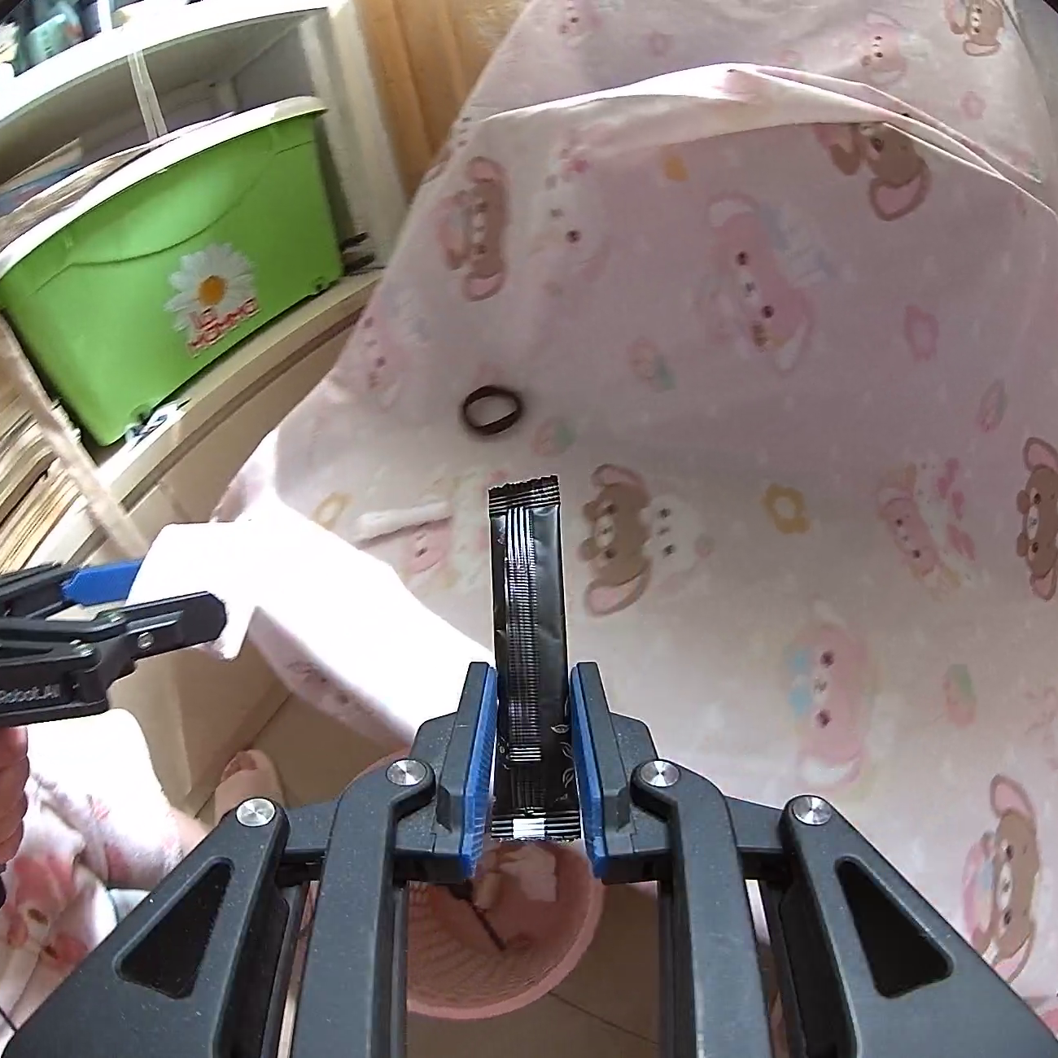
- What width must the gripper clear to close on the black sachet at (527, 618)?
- 1.9 cm.
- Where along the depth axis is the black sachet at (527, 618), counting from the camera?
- 13.1 cm.
